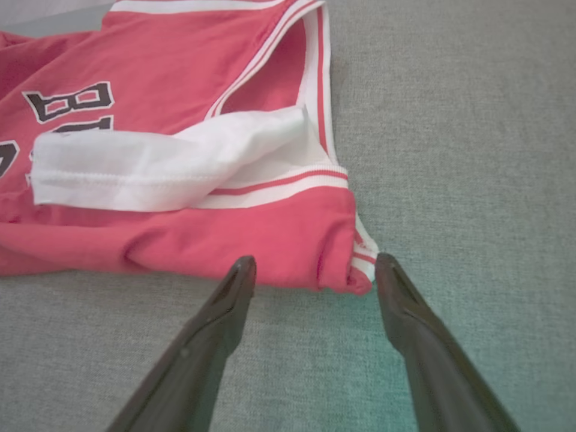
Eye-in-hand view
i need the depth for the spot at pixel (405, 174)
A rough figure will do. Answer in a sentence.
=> I'd say 151 millimeters.
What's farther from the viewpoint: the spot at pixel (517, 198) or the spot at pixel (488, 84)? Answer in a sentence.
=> The spot at pixel (488, 84) is more distant.
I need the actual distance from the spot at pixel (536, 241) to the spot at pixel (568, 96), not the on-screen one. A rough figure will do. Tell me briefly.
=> Approximately 92 millimeters.
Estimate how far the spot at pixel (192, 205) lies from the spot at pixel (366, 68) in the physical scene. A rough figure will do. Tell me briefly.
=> About 134 millimeters.
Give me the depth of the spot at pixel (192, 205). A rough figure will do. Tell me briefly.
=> Roughly 145 millimeters.
